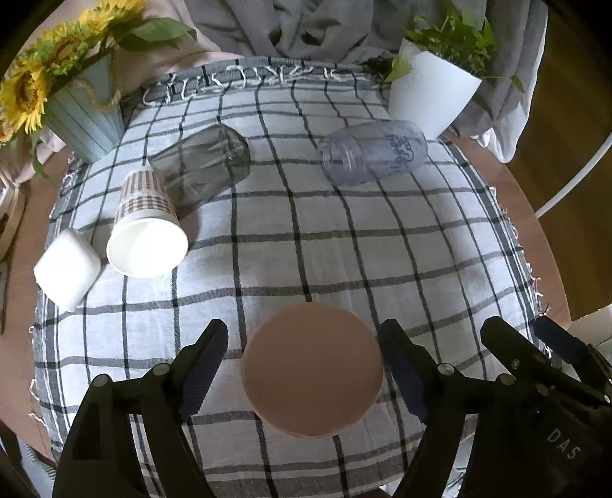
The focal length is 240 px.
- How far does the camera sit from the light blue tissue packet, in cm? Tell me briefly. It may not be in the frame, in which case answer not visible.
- not visible
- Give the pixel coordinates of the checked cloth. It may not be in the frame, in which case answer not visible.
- (344, 249)
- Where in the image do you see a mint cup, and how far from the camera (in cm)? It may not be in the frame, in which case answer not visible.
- not visible
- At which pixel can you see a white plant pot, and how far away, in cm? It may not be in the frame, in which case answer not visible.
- (430, 96), 24.6 centimeters
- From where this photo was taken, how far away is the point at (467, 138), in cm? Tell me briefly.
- Looking through the camera, the point at (467, 138) is about 37.1 centimeters away.
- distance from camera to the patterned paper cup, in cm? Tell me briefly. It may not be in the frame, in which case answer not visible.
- From where the picture was taken, the patterned paper cup is about 14.7 centimeters away.
